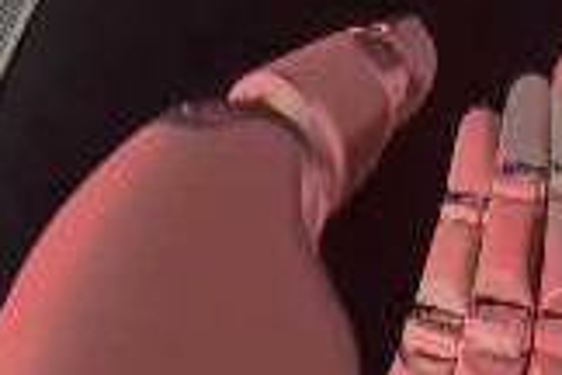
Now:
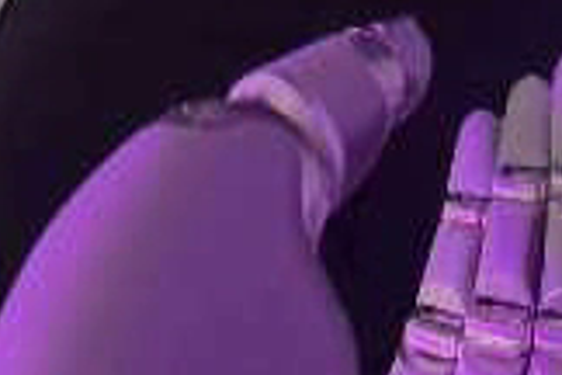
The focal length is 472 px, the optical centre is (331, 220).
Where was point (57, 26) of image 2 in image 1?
[76, 52]
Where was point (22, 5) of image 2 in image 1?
[41, 31]
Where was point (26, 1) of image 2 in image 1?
[45, 28]
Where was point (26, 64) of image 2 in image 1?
[46, 91]
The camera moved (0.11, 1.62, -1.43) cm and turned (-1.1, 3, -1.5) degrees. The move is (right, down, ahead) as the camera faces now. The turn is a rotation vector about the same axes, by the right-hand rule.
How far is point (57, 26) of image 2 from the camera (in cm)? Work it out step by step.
In image 1: (76, 52)
Lens distortion: too large to triangulate
Depth ≈ 107.5 cm
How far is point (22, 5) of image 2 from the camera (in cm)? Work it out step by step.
In image 1: (41, 31)
Lens distortion: too large to triangulate
Depth ≈ 117.0 cm
